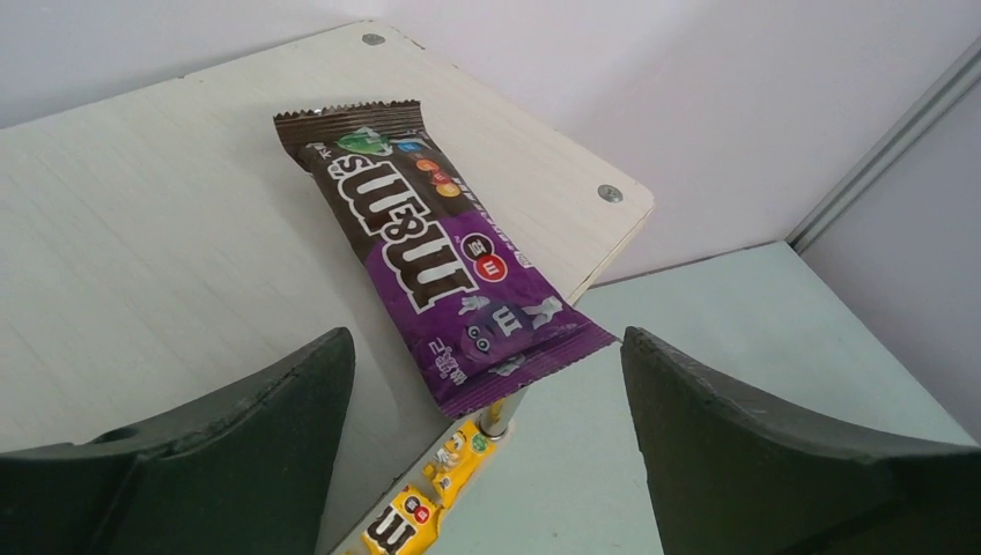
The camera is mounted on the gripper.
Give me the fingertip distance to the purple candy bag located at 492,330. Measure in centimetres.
0.6

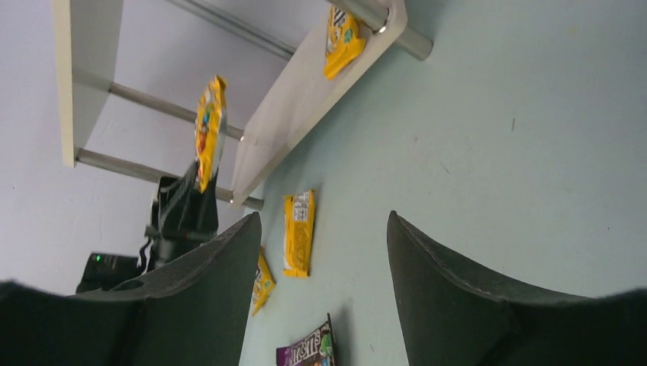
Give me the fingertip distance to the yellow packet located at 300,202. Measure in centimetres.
32.9

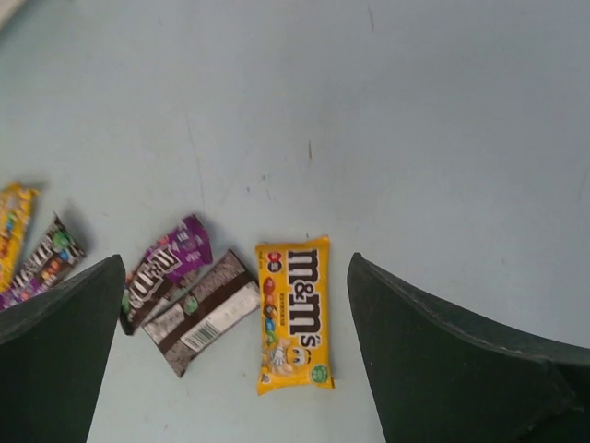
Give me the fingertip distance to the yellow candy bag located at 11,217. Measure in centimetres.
39.8

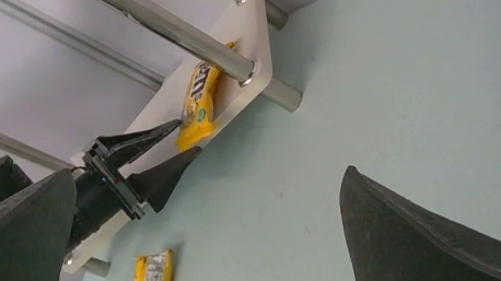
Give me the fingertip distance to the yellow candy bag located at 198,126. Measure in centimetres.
34.5

